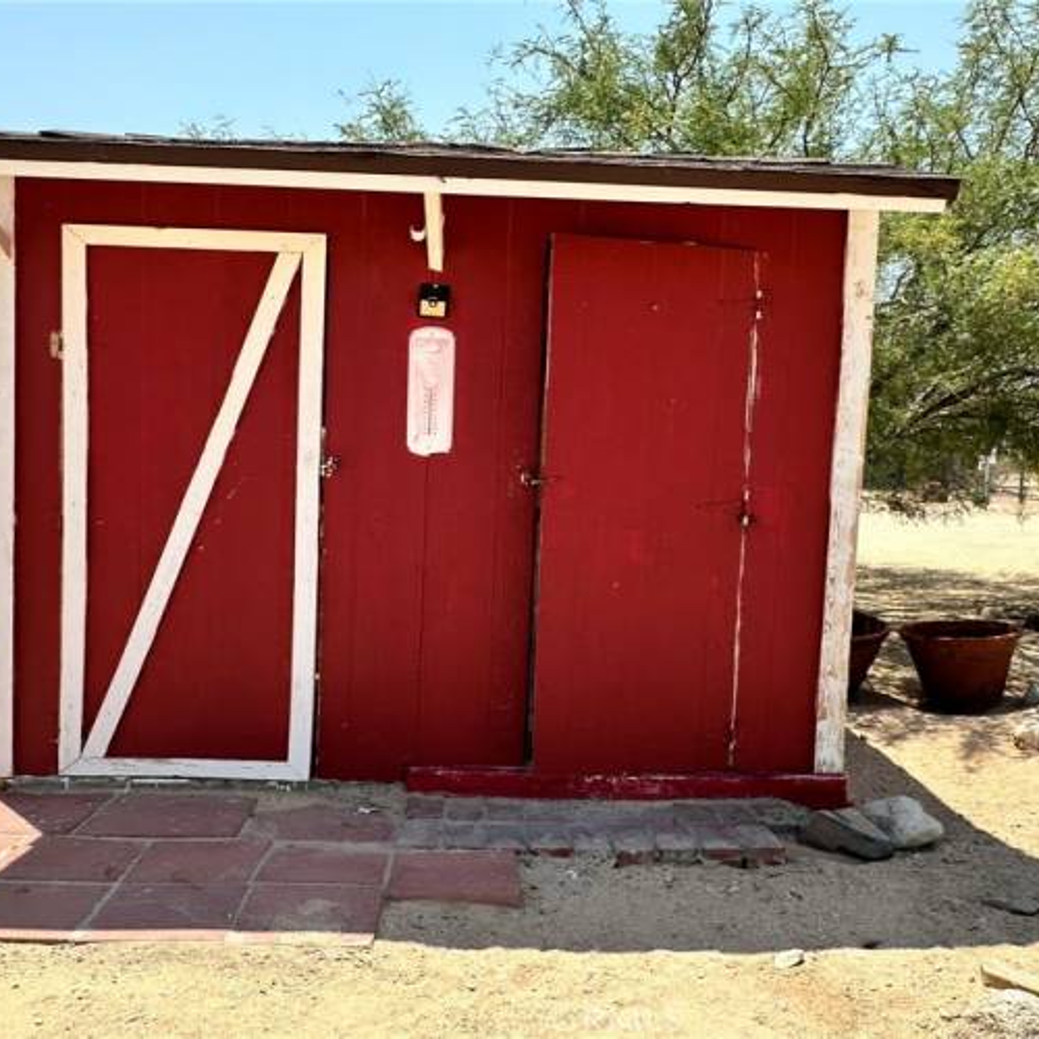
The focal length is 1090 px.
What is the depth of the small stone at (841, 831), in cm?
441.0
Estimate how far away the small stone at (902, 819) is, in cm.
457.8
